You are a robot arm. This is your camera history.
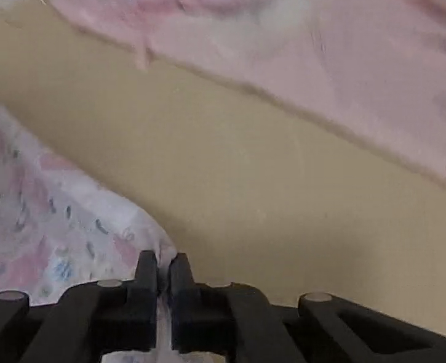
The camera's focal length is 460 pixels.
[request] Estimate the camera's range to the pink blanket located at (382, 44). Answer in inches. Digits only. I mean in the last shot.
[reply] 18.0
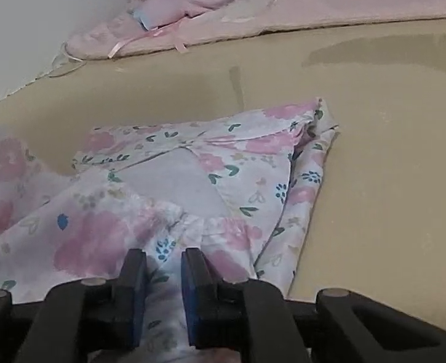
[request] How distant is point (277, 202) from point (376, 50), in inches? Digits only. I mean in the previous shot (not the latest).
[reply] 9.2
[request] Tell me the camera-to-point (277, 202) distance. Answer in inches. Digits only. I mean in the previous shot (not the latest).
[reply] 12.4
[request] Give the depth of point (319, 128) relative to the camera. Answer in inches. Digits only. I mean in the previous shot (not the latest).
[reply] 15.0
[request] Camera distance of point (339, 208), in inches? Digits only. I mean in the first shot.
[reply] 12.5
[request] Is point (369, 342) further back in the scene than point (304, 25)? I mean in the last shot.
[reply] no
